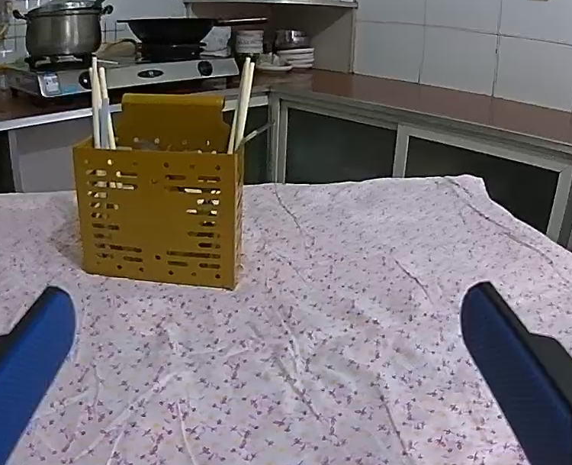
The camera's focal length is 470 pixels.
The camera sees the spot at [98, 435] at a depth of 10.5 inches.
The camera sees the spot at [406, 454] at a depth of 10.7 inches.
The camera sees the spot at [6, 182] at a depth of 42.4 inches.
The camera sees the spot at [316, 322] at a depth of 15.6 inches.
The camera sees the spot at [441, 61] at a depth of 67.8 inches.
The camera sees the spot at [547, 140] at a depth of 39.9 inches.
